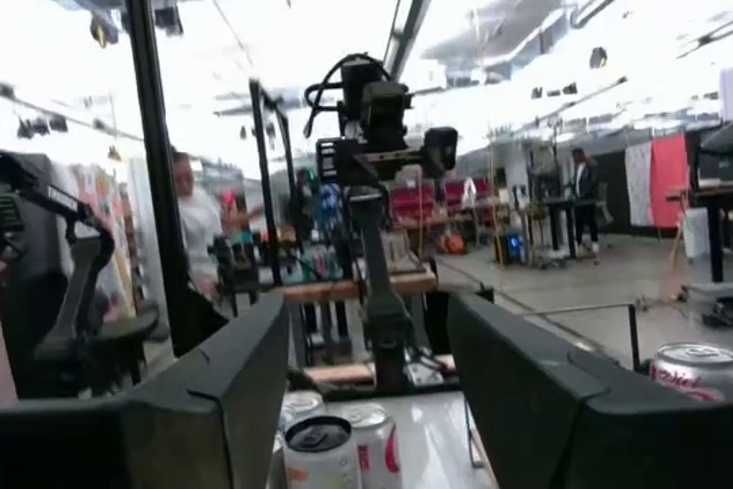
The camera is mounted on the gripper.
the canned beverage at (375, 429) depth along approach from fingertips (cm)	23.1
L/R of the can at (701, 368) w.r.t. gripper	right
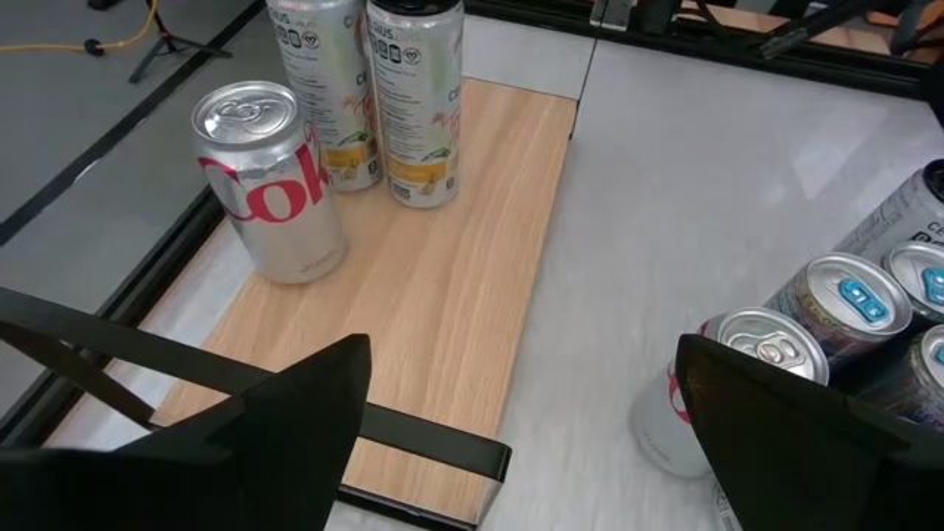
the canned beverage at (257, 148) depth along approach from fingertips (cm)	15.6
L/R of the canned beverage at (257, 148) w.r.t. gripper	left
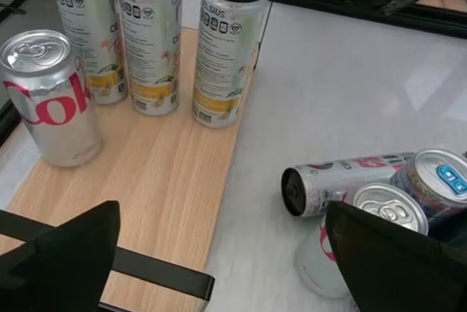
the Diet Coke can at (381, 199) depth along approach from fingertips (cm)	12.5
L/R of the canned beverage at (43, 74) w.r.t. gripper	left
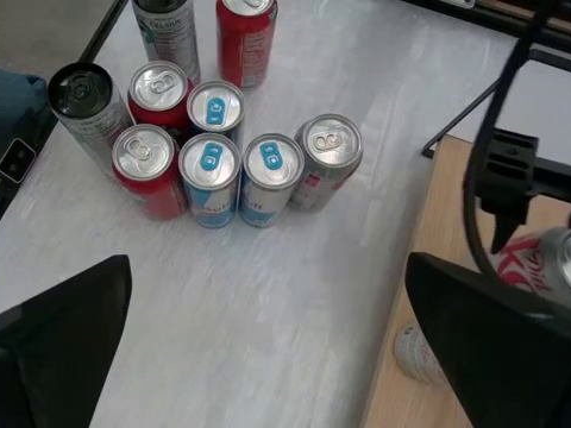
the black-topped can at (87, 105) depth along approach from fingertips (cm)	22.7
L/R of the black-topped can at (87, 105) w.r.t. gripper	left
